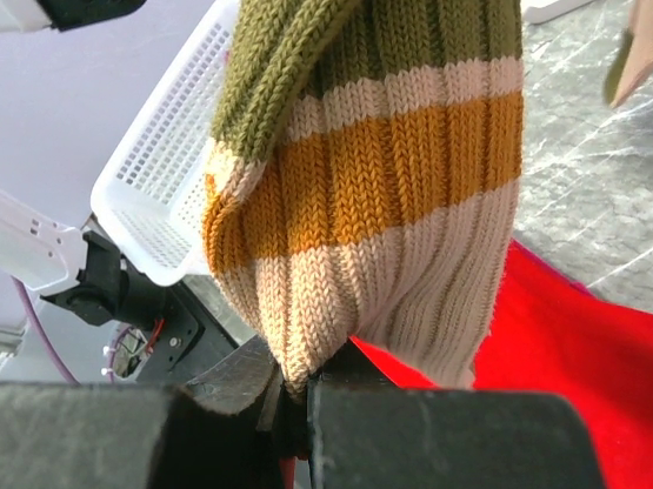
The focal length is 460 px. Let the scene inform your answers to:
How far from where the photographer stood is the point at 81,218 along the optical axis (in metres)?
0.791

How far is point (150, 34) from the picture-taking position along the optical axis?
0.731 metres

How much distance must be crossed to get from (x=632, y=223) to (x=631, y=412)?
5.84 inches

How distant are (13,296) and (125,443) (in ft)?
2.962

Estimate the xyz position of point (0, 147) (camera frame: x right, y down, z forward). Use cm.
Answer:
(-47.7, -14.2, 66.7)

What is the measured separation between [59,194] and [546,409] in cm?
85.4

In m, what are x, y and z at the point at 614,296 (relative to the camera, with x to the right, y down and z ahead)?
(0.211, 0.038, 0.337)

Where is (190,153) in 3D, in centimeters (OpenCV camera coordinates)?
(-19.5, -13.0, 65.9)

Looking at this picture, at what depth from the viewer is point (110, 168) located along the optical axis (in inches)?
23.99

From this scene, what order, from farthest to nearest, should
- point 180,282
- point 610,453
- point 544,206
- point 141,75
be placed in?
point 141,75 → point 180,282 → point 544,206 → point 610,453

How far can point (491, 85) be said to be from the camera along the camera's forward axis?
8.3 cm

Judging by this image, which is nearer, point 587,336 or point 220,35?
point 587,336

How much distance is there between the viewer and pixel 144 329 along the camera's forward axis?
0.589 metres

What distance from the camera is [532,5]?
1.451 ft

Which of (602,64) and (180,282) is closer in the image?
(602,64)

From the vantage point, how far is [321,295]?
0.085 meters

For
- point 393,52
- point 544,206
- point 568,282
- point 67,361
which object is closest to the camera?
point 393,52

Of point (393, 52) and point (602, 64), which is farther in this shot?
point (602, 64)

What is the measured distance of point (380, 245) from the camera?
8.3 cm

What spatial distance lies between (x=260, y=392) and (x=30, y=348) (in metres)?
0.848

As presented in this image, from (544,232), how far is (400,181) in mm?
343

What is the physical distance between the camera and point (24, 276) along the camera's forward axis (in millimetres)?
443

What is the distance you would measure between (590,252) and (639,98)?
13.9 cm
